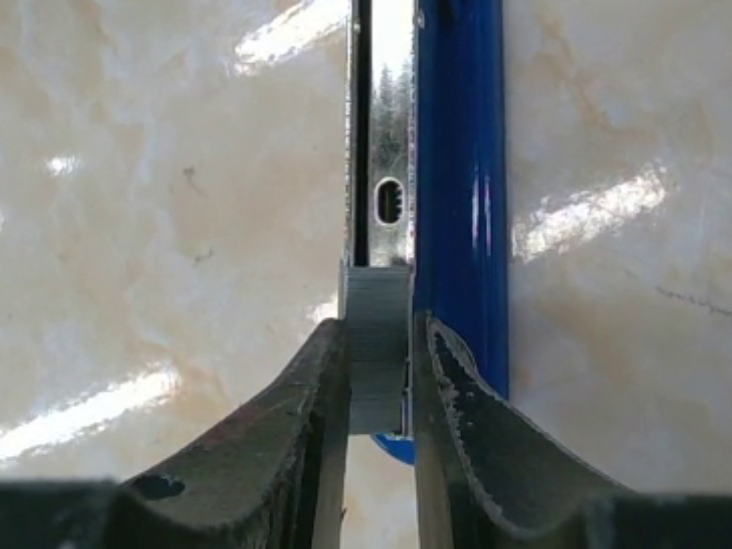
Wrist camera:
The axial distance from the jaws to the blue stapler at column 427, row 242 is 22 millimeters.
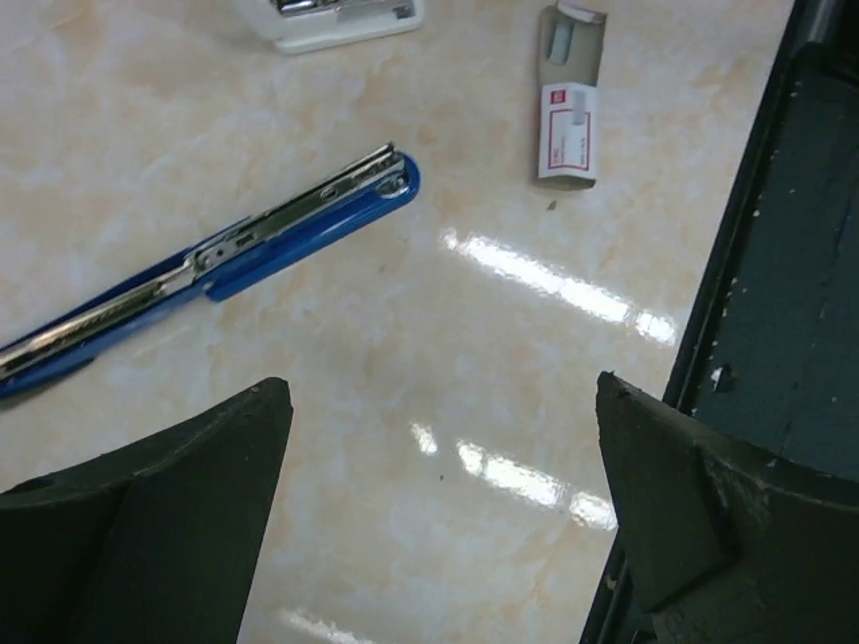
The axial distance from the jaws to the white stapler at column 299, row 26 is 275 millimeters.
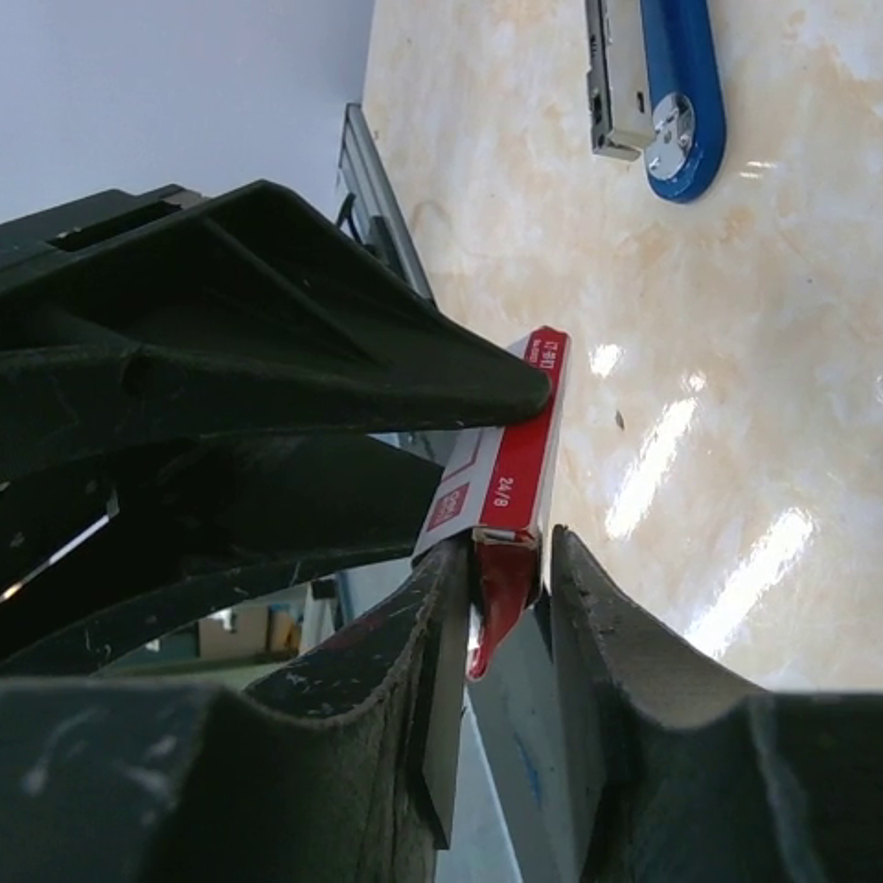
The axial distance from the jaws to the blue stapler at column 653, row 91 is 173 millimeters.
